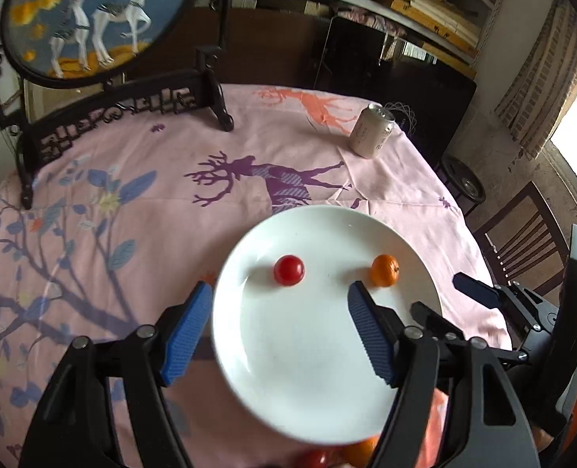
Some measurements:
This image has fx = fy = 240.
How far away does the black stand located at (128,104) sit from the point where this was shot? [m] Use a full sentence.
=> From where the picture was taken, the black stand located at (128,104) is about 0.293 meters away.
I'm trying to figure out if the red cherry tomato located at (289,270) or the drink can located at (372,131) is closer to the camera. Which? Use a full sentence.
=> Weighing the red cherry tomato located at (289,270) against the drink can located at (372,131) for camera distance, the nearer is the red cherry tomato.
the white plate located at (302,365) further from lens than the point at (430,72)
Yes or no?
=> No.
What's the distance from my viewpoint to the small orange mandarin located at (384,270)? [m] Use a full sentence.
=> The range from the camera to the small orange mandarin located at (384,270) is 0.252 meters.
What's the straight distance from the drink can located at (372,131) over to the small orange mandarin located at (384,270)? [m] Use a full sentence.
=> The distance separating the drink can located at (372,131) and the small orange mandarin located at (384,270) is roughly 0.249 meters.
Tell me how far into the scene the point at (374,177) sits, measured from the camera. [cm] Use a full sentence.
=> The distance between the lens and the point at (374,177) is 38.6 centimeters.
